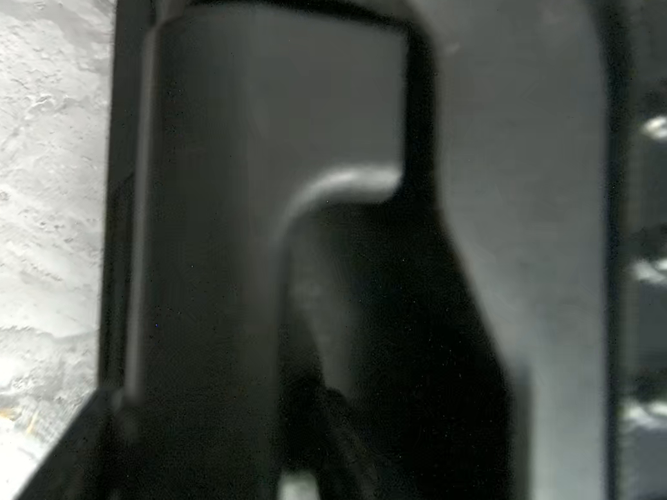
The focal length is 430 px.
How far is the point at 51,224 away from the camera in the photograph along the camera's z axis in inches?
8.78

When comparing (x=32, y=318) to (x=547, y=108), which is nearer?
(x=547, y=108)

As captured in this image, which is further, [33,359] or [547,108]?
[33,359]

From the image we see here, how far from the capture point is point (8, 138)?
0.684 ft

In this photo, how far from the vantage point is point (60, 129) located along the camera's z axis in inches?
8.62

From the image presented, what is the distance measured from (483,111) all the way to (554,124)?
0.01 meters

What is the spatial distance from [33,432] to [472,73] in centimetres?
28.0

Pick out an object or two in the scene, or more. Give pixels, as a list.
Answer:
- top handle [210,210]

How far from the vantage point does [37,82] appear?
211 mm

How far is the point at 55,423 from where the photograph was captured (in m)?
0.23

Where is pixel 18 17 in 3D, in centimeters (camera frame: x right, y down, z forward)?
(-18.2, -12.7, 20.3)

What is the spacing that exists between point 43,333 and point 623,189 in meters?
0.26

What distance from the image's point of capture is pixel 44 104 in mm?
214

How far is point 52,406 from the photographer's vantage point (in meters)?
0.23

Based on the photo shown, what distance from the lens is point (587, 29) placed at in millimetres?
81

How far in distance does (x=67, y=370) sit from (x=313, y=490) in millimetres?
212

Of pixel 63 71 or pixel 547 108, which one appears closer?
pixel 547 108

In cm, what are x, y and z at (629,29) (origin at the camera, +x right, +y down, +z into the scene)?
(4.9, -3.6, 8.5)
